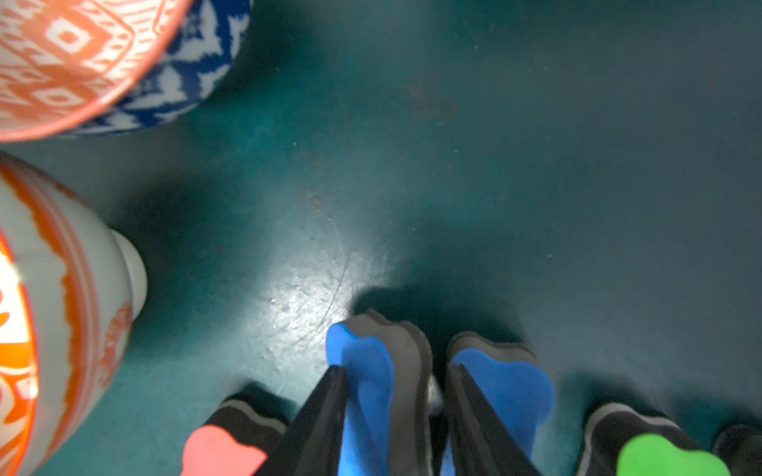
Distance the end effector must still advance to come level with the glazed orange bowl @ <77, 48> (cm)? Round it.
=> 5
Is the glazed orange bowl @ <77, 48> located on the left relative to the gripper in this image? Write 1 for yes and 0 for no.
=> 1
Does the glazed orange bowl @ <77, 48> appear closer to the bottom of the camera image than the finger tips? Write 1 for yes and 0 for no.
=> 0
